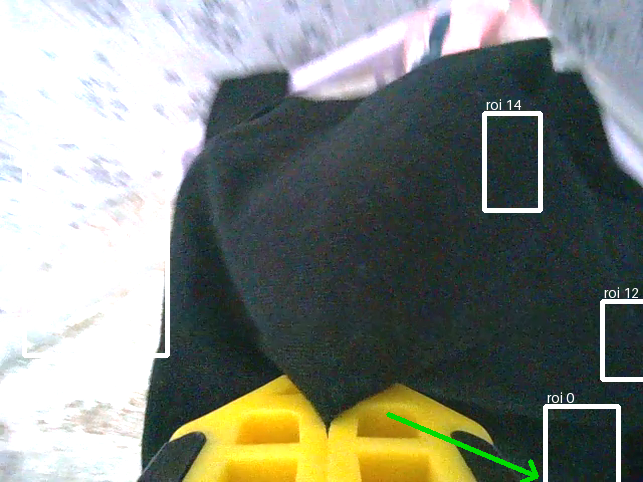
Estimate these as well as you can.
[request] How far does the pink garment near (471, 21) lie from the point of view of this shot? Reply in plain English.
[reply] Around 8.6 inches.
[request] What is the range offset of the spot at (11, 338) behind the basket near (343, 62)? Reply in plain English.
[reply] 4.8 inches, approximately.
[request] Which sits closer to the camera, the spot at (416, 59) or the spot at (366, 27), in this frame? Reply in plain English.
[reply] Pretty sure it's the spot at (416, 59).
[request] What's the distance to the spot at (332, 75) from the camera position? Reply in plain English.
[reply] About 11.1 inches from the camera.
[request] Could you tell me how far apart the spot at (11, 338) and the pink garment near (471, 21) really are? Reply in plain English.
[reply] Around 19.5 inches, point to point.
